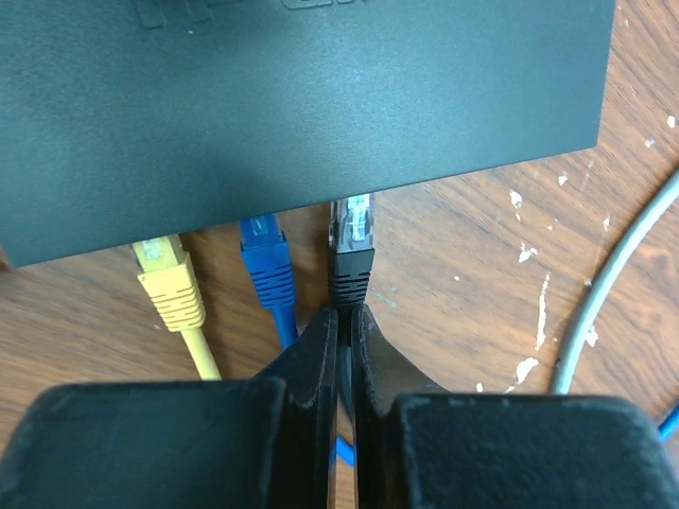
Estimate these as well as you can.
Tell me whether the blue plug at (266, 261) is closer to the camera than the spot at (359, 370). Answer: no
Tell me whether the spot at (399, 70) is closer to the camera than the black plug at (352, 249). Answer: yes
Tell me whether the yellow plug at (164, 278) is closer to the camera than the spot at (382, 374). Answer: no
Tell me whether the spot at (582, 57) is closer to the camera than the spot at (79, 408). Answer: no
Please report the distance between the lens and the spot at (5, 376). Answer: approximately 13.1 cm
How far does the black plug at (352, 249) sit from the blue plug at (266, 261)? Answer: approximately 2.5 cm
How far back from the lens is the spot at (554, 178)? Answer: approximately 15.3 cm
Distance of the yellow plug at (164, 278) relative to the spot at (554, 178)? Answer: approximately 13.7 cm
